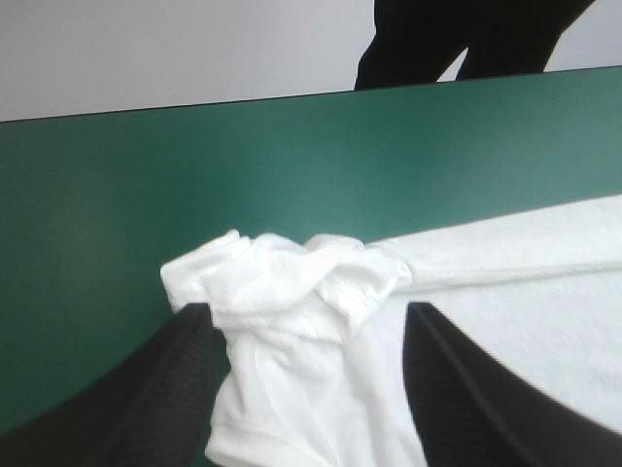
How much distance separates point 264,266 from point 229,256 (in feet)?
0.09

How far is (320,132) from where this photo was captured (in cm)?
43.3

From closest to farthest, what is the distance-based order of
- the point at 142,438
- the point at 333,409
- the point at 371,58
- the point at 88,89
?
1. the point at 142,438
2. the point at 333,409
3. the point at 371,58
4. the point at 88,89

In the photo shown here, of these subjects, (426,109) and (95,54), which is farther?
(95,54)

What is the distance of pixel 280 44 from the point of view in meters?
1.57

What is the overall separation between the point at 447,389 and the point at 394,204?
0.32 m

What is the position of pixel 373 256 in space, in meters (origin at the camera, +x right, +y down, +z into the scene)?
(0.050, 0.035, 0.360)

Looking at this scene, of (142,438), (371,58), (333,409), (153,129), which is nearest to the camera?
(142,438)

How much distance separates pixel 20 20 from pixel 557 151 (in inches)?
69.37

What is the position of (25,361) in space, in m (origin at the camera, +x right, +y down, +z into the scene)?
(-0.197, 0.106, 0.340)

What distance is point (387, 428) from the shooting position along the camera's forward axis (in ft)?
1.07

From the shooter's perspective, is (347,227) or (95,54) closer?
(347,227)

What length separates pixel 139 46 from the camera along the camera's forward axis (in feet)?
5.14

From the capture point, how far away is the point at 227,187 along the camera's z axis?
40.6cm

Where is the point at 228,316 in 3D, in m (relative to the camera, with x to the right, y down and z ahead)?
(-0.054, 0.074, 0.334)

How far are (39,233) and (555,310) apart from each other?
403mm

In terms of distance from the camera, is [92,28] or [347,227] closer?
[347,227]

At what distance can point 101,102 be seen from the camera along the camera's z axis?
4.783 ft

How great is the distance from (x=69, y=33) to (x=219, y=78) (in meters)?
0.54

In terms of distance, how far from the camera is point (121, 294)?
363 millimetres

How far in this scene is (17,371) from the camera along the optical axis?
0.34m

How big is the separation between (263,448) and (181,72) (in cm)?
139.4

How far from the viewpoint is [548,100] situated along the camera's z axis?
1.495ft
